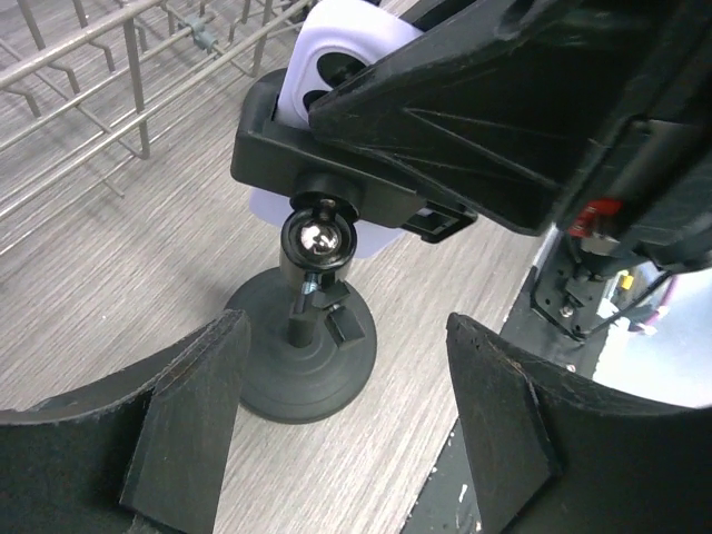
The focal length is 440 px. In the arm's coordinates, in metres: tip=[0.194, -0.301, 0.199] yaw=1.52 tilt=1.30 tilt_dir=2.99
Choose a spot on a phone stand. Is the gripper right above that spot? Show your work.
Phone stand: pixel (303, 373)
Spot straight below the gripper: (262, 387)
Error right in the picture ≈ 0.027 m
Error up in the picture ≈ 0.010 m
Picture right, in the arm's axes = (cos(yaw), sin(yaw)) = (cos(1.52), sin(1.52)) = (0.051, 0.999)
Picture up, in the arm's axes = (-sin(yaw), cos(yaw)) = (-0.999, 0.051)
Move = error right * picture right + error up * picture up = 0.027 * (0.051, 0.999) + 0.010 * (-0.999, 0.051) = (-0.009, 0.027) m
Goal = tip + move = (0.194, -0.301) + (-0.009, 0.027) = (0.185, -0.274) m
Distance to move = sqrt((-0.009)^2 + 0.027^2) = 0.028 m
Lined up (within 0.02 m)? 0.028 >= 0.02, so no
